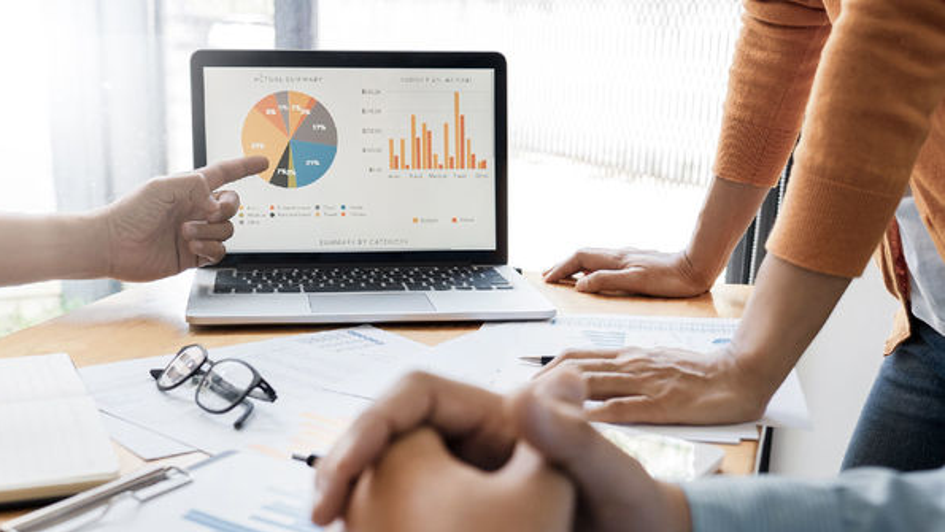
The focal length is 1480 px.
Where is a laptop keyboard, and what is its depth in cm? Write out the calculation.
Location: (356, 278)
Opposite edges: (216, 281), (505, 278)
Size in the image = √((505 - 216)² + (281 - 278)²) = 289 px
True size ≈ 24.8 cm
Depth = focal length × true size / size in the image = 1480 × 24.8 / 289 = 127.0 cm
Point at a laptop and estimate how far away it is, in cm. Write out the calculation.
Location: (359, 186)
Opposite edges: (194, 142), (553, 307)
Size in the image = √((553 - 194)² + (307 - 142)²) = 395 px
True size ≈ 34.9 cm
Depth = focal length × true size / size in the image = 1480 × 34.9 / 395 = 130.8 cm
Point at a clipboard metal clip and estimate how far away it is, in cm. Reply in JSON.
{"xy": [91, 505], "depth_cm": 78.1}
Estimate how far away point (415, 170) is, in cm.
131.0
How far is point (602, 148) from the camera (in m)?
1.783
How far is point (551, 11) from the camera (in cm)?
176.5
